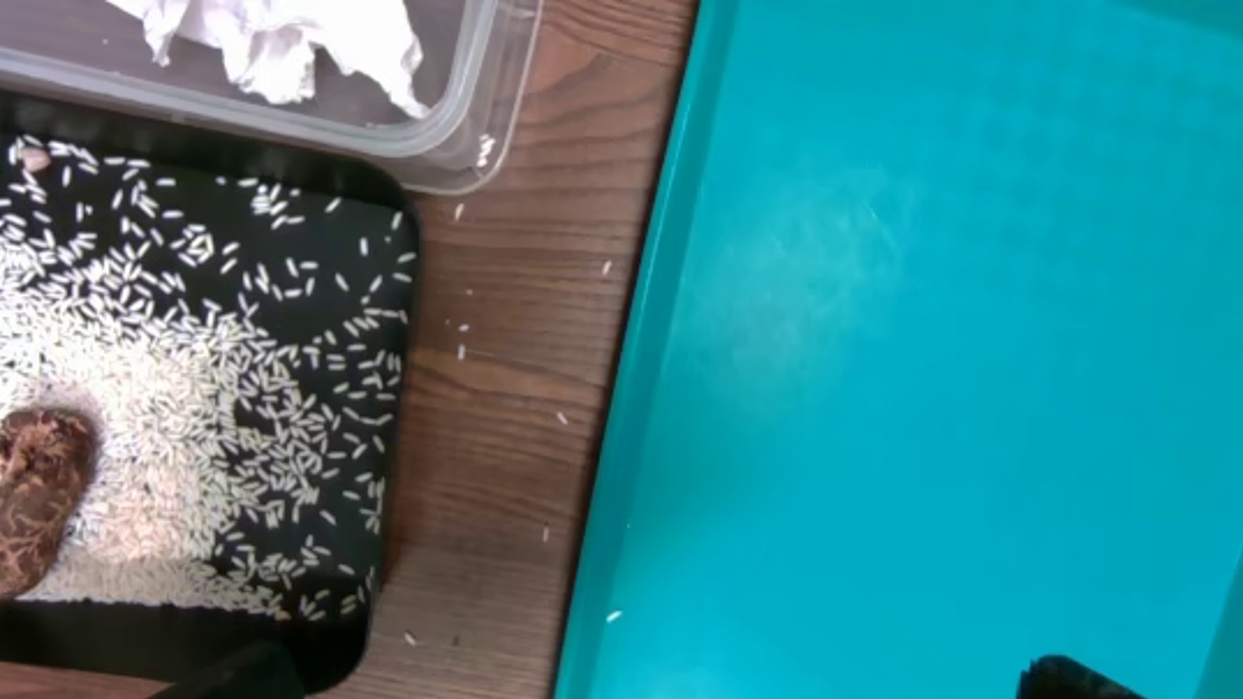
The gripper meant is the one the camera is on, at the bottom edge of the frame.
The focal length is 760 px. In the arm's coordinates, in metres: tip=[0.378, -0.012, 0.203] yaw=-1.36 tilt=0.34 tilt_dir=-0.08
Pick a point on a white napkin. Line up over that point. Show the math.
White napkin: at (271, 70)
Spot straight below the gripper: (607, 439)
Gap right in the picture ~ -0.111 m
Gap up in the picture ~ 0.127 m
Picture right, in the arm's axes = (cos(yaw), sin(yaw)) = (cos(-1.36), sin(-1.36)) = (0.209, -0.978)
Picture up, in the arm's axes = (-sin(yaw), cos(yaw)) = (0.978, 0.209)
Move = gap right * picture right + gap up * picture up = -0.111 * (0.209, -0.978) + 0.127 * (0.978, 0.209) = (0.101, 0.135) m
New position = tip + move = (0.378, -0.012) + (0.101, 0.135) = (0.479, 0.123) m
Distance to move = sqrt(0.101**2 + 0.135**2) = 0.169 m
Lined up before moving (within 0.02 m)? 0.169 >= 0.02, so no
